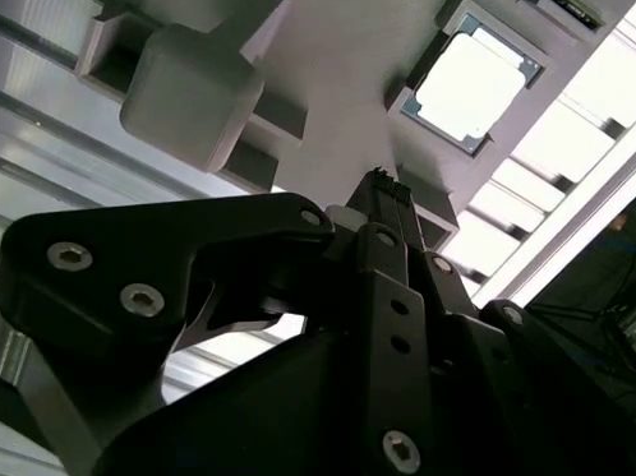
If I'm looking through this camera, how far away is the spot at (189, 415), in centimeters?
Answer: It's 6.5cm away.
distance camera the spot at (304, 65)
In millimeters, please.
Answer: Roughly 254mm.
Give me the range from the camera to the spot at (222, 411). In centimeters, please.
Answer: Estimated at 6.7cm.
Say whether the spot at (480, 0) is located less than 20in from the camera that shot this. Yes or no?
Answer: Yes.
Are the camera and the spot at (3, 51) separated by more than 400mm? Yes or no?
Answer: No.
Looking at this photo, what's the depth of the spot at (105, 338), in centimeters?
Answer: 7.1cm from the camera.
